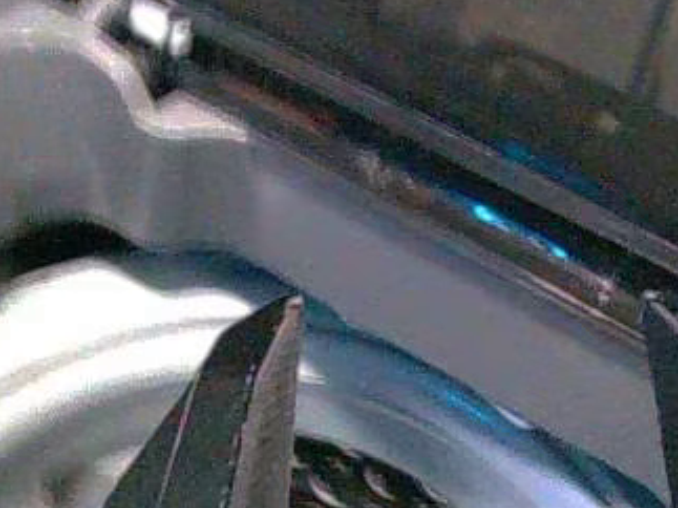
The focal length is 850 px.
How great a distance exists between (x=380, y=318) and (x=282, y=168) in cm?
7.5

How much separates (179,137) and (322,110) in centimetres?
5.9

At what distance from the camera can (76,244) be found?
1.351 ft

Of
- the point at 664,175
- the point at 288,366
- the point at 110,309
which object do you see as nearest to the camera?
the point at 288,366

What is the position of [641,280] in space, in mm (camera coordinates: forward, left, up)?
(294, -106, -9)

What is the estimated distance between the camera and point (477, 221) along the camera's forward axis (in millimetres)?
318

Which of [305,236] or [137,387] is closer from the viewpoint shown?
[305,236]

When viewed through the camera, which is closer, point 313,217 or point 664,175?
point 664,175

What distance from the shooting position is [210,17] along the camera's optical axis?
13.32 inches

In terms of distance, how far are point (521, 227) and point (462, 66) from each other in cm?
6.4

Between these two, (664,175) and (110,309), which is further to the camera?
(110,309)

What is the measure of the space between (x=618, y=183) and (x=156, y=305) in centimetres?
23.2

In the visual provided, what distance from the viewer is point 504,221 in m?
0.32

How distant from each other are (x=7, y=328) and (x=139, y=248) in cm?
7.0

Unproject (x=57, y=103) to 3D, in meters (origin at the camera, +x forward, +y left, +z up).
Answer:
(0.338, 0.111, 0.060)

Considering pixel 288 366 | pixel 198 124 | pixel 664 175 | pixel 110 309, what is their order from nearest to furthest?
pixel 288 366 → pixel 664 175 → pixel 198 124 → pixel 110 309

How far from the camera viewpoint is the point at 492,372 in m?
0.34

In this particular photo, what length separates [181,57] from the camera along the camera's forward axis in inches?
13.54

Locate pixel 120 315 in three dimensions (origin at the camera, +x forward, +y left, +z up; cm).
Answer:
(41.8, 10.5, -2.9)

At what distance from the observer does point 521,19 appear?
285 millimetres

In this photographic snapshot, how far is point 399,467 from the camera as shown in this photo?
1.539 feet

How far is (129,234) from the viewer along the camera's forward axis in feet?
1.25

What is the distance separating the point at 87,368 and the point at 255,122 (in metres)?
0.15
